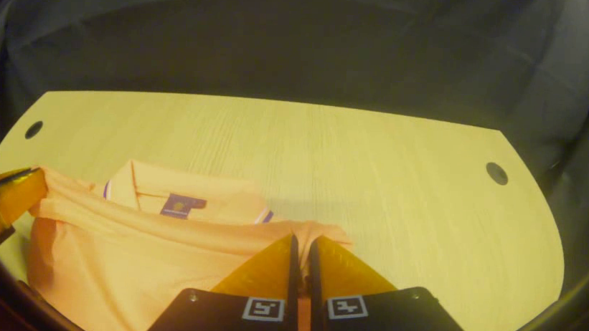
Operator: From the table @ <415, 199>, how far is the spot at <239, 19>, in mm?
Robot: 335 mm
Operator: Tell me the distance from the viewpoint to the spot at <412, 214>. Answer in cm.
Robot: 21.6 cm
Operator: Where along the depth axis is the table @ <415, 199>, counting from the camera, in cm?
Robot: 22.9 cm
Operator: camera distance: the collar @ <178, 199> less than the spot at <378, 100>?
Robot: yep
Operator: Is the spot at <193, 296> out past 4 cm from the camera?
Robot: yep
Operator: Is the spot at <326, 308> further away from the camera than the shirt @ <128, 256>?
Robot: nope
